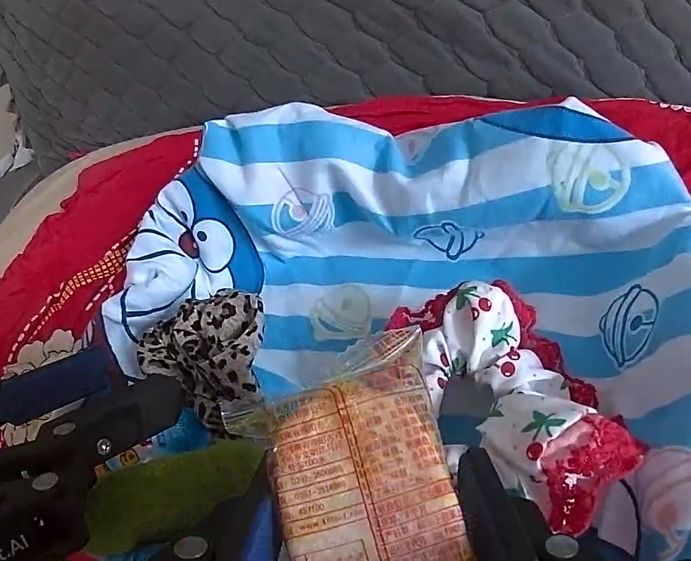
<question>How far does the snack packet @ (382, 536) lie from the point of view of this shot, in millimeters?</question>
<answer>Estimated at 88 millimeters.</answer>
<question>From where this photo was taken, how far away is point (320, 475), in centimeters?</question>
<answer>Looks like 9.7 centimeters.</answer>
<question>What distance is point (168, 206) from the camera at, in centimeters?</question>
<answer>About 22.5 centimeters from the camera.</answer>
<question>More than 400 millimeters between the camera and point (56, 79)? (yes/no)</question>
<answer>yes</answer>
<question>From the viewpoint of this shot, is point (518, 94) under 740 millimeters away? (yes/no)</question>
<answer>yes</answer>
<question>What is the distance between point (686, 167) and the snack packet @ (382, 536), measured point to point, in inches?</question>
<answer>Approximately 11.4 inches.</answer>
